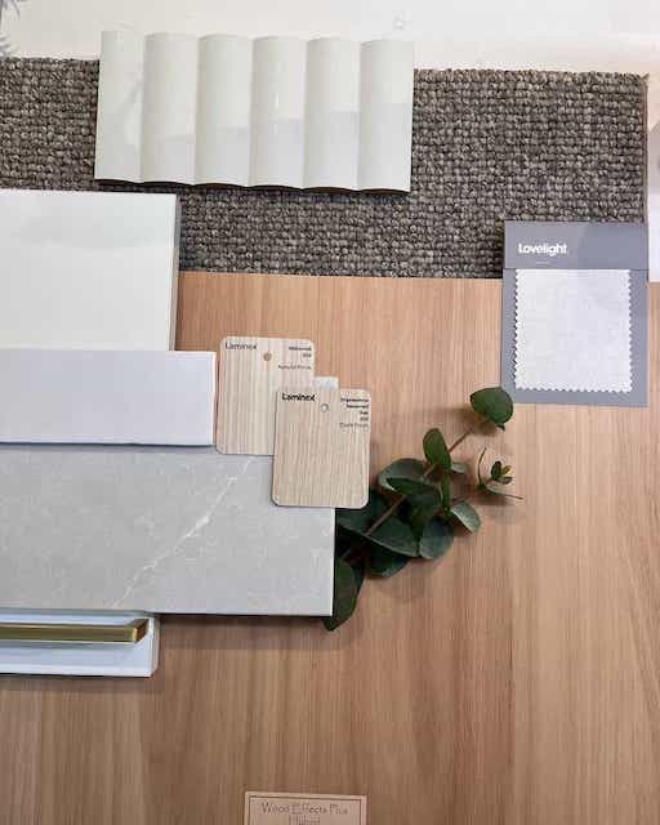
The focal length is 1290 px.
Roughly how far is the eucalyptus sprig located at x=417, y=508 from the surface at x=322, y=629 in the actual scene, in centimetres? 9.7
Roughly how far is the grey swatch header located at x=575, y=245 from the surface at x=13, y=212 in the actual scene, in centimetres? 35.8
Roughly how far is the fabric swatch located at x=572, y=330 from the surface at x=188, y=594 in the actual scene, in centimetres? 29.4
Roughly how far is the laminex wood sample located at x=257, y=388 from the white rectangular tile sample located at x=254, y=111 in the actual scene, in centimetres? 20.9
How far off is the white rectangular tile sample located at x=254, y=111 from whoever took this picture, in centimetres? 87.0
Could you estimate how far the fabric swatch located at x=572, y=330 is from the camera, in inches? 32.4
